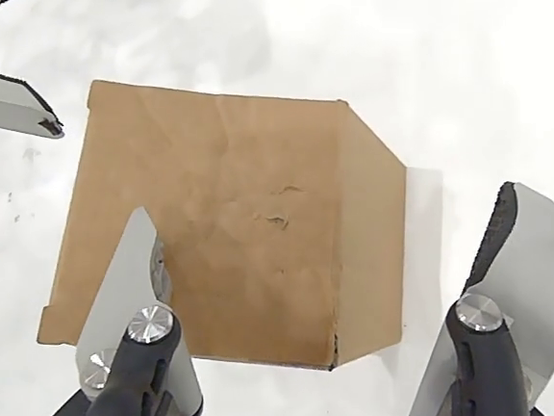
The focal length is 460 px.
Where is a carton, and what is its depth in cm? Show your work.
Location: (236, 190)
Opposite edges: (217, 359), (240, 95)
Span in the image = √((240 - 217)² + (359 - 95)²) = 265 px
True span ≈ 7.6 cm
Depth = focal length · true span / span in the image = 460 · 7.6 / 265 = 13.2 cm
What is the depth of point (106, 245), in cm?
12.9
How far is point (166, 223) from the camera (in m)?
0.131
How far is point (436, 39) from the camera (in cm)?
22.5
